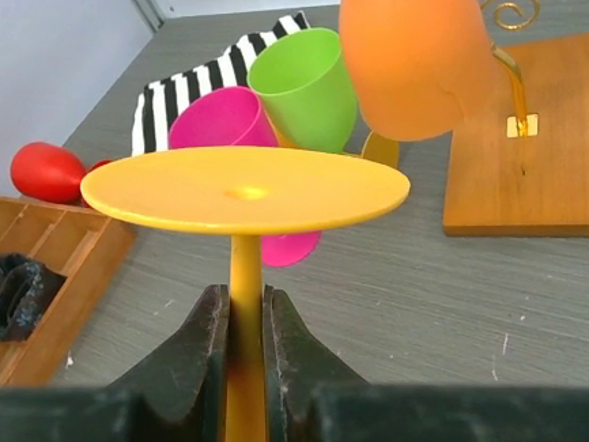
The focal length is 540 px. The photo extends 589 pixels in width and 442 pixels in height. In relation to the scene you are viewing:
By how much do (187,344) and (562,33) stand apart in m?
0.61

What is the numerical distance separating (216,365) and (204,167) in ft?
0.22

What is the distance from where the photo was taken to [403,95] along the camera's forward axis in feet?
1.00

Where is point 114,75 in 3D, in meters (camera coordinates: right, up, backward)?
(-0.335, 0.271, -0.979)

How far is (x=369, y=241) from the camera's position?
1.678 ft

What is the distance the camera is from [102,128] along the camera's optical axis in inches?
32.76

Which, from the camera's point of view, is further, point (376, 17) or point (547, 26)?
point (547, 26)

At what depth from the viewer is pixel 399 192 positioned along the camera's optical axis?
121mm

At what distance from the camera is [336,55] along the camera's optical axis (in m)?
0.46

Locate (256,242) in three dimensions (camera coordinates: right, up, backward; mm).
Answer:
(-9, -5, -129)

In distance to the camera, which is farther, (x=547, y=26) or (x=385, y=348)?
(x=547, y=26)

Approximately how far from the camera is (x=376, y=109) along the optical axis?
323 millimetres

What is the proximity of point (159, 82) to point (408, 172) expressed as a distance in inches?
18.37

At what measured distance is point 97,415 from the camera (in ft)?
0.11

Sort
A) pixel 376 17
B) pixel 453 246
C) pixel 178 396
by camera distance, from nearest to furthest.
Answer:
pixel 178 396
pixel 376 17
pixel 453 246

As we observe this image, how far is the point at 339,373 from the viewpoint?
86mm

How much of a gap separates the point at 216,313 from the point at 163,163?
1.93 inches

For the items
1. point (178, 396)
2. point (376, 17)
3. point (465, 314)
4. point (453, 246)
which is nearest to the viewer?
point (178, 396)

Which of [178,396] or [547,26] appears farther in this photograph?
[547,26]

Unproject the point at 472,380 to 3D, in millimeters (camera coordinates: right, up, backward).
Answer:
(131, -118, -401)

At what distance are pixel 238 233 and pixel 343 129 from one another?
1.229ft

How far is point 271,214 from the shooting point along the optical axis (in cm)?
10.9
